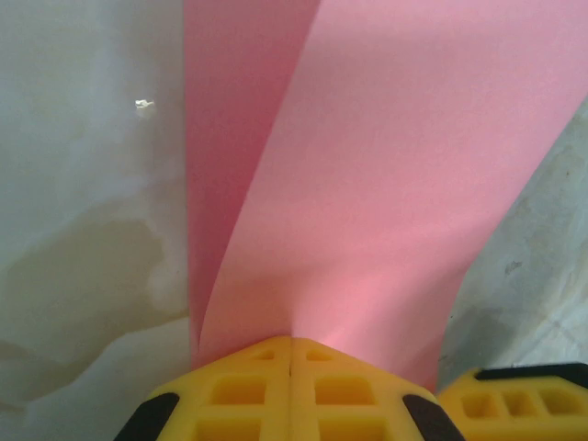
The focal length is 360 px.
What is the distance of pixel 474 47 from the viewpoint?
9.8 cm

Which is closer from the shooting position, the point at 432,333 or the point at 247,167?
the point at 247,167

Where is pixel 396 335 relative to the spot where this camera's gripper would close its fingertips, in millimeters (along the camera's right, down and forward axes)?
(35, 2, 24)

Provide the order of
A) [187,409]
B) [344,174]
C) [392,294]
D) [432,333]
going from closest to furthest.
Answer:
1. [187,409]
2. [344,174]
3. [392,294]
4. [432,333]

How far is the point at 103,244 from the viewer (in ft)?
0.203

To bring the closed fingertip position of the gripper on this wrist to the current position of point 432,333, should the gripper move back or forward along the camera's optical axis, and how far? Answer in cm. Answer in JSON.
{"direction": "forward", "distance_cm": 3.8}

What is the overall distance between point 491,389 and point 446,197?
0.061 meters

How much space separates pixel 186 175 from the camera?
0.217 feet

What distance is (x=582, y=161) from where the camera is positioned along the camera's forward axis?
0.525 ft

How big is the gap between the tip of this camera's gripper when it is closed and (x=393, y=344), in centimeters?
4.2

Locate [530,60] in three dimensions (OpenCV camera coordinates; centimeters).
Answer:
(7.7, -5.2, 11.4)

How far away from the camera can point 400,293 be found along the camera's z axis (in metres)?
0.111

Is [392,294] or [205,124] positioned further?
[392,294]

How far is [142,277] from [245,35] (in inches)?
1.88

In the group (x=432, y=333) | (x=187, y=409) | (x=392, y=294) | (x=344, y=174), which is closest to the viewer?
(x=187, y=409)

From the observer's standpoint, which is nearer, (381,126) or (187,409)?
(187,409)

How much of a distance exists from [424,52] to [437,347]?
0.104 metres

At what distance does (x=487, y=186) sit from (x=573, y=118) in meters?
0.059

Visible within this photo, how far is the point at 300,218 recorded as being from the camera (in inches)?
3.21

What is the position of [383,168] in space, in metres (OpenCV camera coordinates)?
(0.024, -0.014, 0.092)

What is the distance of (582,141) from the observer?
0.154m

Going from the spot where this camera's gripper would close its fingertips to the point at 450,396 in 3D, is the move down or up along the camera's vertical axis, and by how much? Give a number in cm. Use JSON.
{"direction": "down", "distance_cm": 2.1}

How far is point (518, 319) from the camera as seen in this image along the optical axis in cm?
17.4

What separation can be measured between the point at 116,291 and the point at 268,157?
0.038m

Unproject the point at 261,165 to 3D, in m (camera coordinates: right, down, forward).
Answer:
(-0.005, -0.012, 0.072)

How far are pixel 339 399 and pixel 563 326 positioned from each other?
214mm

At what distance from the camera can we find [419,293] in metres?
0.118
